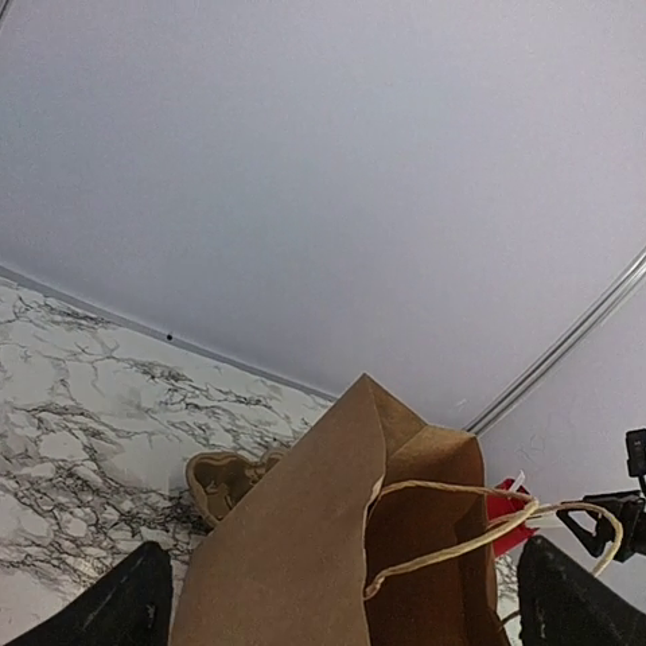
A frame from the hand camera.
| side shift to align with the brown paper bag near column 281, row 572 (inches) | left by 1.4 |
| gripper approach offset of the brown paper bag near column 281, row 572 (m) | 0.104 |
